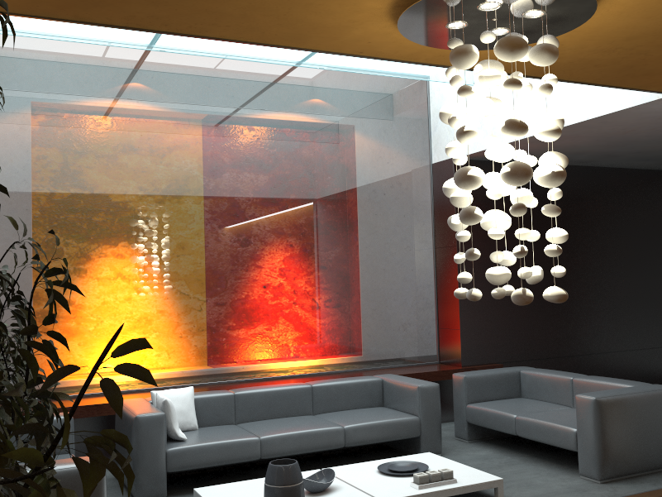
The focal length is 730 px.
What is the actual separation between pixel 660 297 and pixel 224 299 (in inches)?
232

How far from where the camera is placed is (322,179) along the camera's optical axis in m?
8.27

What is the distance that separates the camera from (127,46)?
257 inches

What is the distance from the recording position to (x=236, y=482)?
5482mm

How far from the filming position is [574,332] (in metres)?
9.07

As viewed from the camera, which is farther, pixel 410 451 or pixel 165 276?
pixel 165 276

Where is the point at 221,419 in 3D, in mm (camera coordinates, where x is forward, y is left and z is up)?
(6519, 970, -1512)

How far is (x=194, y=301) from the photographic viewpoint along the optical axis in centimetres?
759

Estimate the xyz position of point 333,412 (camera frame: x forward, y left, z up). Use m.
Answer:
(6.95, -0.02, -1.55)

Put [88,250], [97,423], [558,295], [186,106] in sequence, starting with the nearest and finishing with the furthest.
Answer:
[558,295]
[97,423]
[88,250]
[186,106]

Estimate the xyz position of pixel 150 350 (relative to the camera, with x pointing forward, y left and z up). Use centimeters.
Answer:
(738, 180, -101)

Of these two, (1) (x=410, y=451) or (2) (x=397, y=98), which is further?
(2) (x=397, y=98)

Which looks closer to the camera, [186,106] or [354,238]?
[186,106]

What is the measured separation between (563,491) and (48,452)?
5.18m

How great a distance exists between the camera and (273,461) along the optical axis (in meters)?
4.82

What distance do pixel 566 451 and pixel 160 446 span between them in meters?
3.61

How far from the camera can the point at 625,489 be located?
17.8 feet

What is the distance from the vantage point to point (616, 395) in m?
5.71

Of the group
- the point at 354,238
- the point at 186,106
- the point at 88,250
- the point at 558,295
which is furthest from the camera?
the point at 354,238

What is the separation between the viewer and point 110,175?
24.0 ft

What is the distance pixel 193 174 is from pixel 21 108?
5.65 ft

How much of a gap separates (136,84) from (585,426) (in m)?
5.30

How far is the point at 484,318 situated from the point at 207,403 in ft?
11.7
